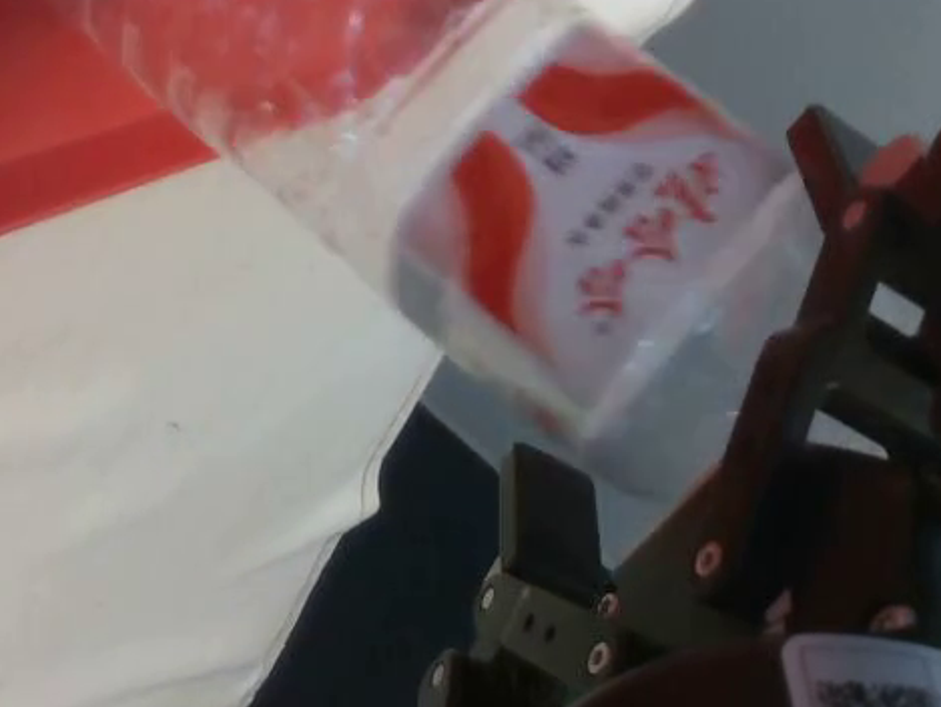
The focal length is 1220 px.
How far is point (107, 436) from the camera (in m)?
0.470
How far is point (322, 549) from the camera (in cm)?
89.4
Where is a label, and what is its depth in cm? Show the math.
Pixel: (590, 205)
Endpoints: (496, 327), (695, 93)
Span in pixels = sqrt((695 - 496)**2 + (327 - 93)**2) = 307 px
Real span ~ 5.5 cm
Depth = focal length * real span / span in pixels = 1220 * 5.5 / 307 = 21.9 cm
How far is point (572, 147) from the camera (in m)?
0.215
